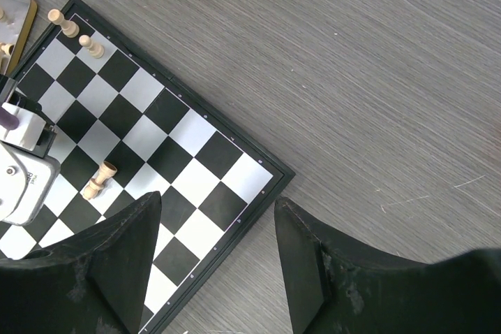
Query: If the robot shifts sideways to the camera's left, does it go toward or away from the board at (134, 120)?
Result: Toward
Query: From the camera's perspective, if the gripper moves sideways to knock the toppled pawn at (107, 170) aside, is the gripper side farthest from the toppled pawn its right or left?
Result: Right
